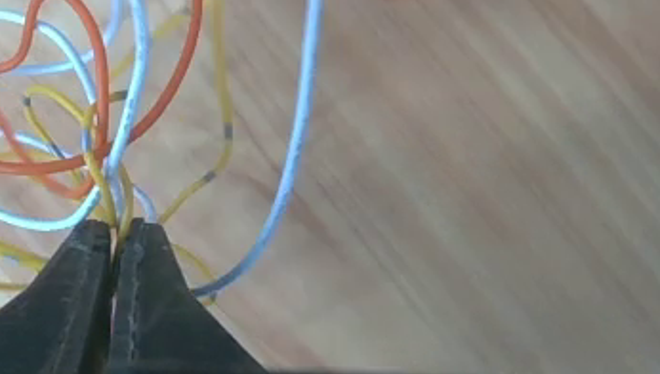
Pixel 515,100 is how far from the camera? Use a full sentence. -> Pixel 515,100 lies at roughly 6.4 inches from the camera.
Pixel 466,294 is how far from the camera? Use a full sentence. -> Pixel 466,294 lies at roughly 7.2 inches from the camera.
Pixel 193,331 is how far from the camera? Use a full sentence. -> Pixel 193,331 lies at roughly 3.7 inches from the camera.
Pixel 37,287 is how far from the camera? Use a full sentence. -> Pixel 37,287 lies at roughly 4.1 inches from the camera.
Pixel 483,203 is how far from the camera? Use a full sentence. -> Pixel 483,203 lies at roughly 6.8 inches from the camera.
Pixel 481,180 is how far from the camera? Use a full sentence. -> Pixel 481,180 lies at roughly 6.8 inches from the camera.
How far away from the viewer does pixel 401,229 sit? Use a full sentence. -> The estimated depth of pixel 401,229 from the camera is 7.1 inches.
